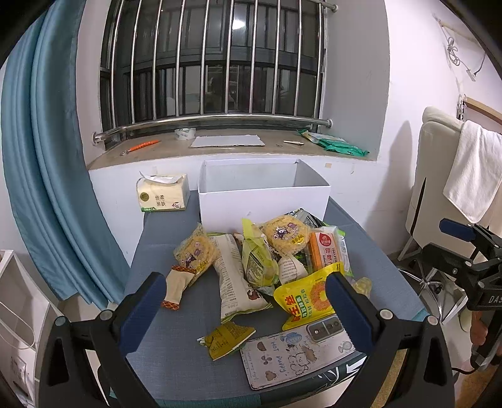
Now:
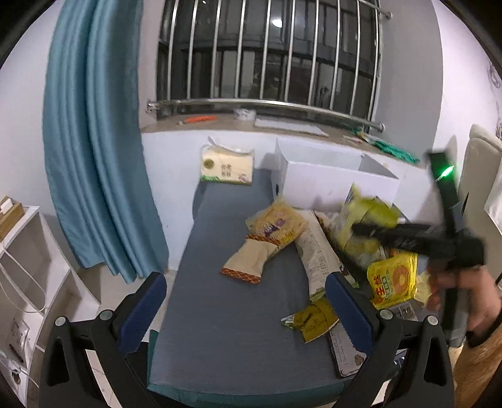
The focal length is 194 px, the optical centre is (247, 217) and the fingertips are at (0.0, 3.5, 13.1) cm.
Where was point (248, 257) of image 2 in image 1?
[169, 287]
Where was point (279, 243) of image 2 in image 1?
[196, 272]
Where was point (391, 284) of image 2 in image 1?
[308, 302]
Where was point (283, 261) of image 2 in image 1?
[205, 286]
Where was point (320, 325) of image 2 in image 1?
[222, 346]
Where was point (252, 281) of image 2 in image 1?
[173, 308]
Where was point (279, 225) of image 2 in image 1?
[196, 255]
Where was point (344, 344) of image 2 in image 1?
[253, 360]
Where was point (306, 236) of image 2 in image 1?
[218, 264]
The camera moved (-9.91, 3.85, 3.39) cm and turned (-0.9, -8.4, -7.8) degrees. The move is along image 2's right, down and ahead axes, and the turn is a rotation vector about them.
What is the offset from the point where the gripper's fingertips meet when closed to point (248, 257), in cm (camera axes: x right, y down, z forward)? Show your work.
Match in image 1: (169, 287)
Lens distortion: too large to triangulate
Depth by eye ≈ 27.0 cm
Right of the camera = (x - centre x) × depth / focal length = (248 - 247) × 27.0 / 194 = 0.1 cm
Down from the camera = (y - centre y) × depth / focal length = (257 - 217) × 27.0 / 194 = 5.6 cm
From the fingertips = (right, down, depth) - fingertips = (0.1, 5.6, 27.0) - (0.0, 3.5, 13.1) = (0.1, 2.1, 13.9) cm
Between the fingers? no
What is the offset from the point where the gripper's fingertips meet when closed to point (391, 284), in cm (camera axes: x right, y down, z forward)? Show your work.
Match in image 1: (308, 302)
Lens distortion: too large to triangulate
Depth by eye ≈ 20.9 cm
Right of the camera ≈ 20.8 cm
Down from the camera ≈ 9.6 cm
From the fingertips = (right, down, depth) - fingertips = (20.8, 9.6, 20.9) - (0.0, 3.5, 13.1) = (20.8, 6.1, 7.8) cm
Between the fingers? no
